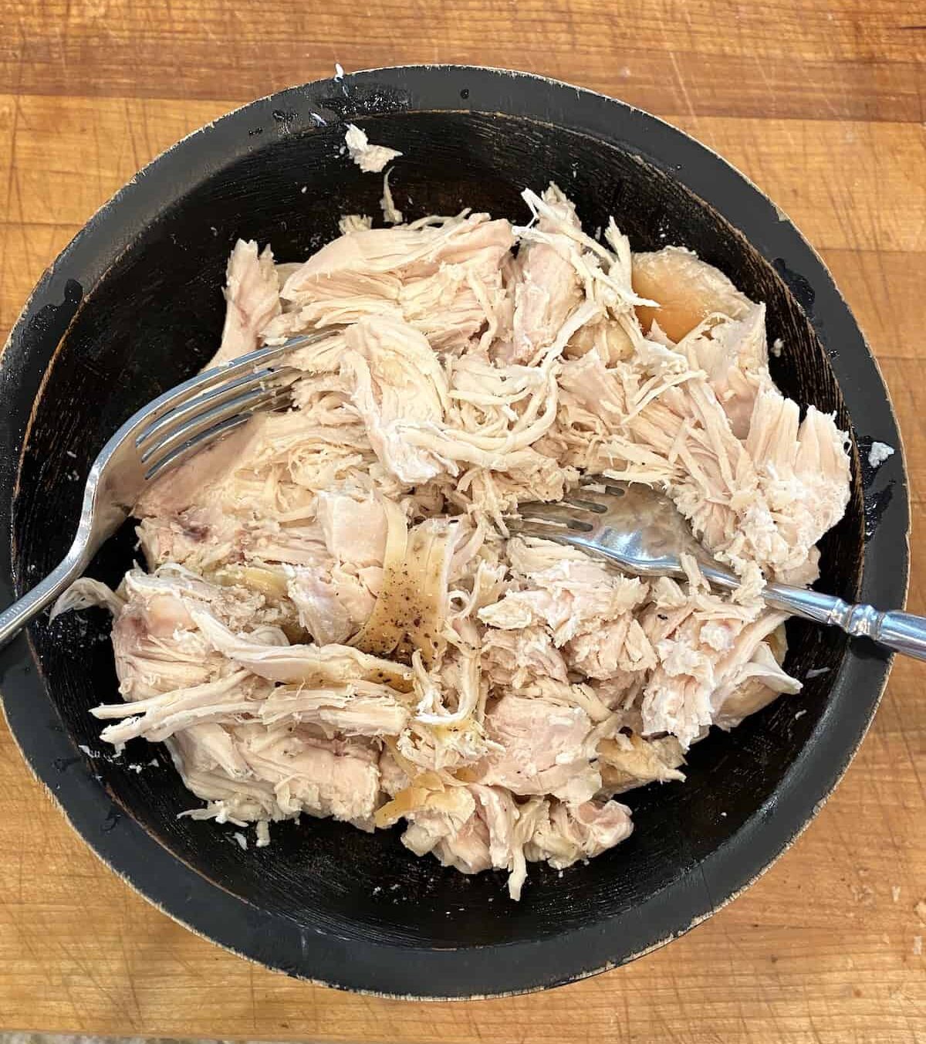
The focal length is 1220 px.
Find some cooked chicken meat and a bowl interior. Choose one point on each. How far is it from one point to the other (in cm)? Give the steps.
Cooked chicken meat: pixel (415, 560), depth ~ 34.4 cm
Bowl interior: pixel (183, 331), depth ~ 36.7 cm
Offset in the image plane ~ 9.9 cm
Depth offset = 36.7 - 34.4 = 2.3 cm
Straight-line distance = sqrt(offset in the image plane**2 + depth offset**2) = sqrt(9.9**2 + 2.3**2) = 10.2 cm
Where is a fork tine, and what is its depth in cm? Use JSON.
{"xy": [222, 377], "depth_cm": 34.8}
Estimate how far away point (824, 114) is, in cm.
41.3
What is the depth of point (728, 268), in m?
0.36
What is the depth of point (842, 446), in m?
0.34
